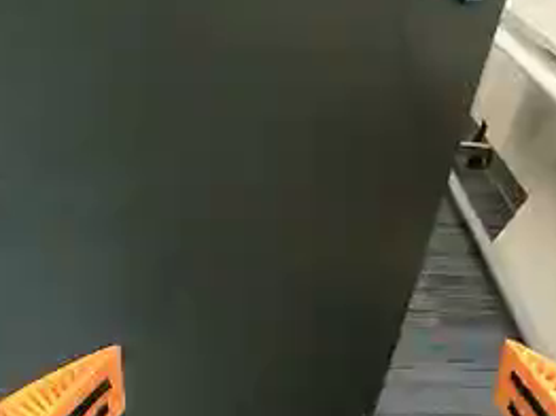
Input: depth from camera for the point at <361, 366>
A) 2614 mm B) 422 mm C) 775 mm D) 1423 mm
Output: C
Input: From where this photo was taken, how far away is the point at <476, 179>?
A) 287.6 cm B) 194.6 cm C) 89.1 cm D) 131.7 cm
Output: B
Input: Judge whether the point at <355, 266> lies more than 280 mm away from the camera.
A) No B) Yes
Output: B
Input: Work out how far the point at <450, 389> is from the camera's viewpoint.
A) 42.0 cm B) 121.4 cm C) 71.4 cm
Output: B
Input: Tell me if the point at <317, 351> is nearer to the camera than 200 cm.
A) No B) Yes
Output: B
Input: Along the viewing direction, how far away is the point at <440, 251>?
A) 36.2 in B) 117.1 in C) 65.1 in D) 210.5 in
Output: C
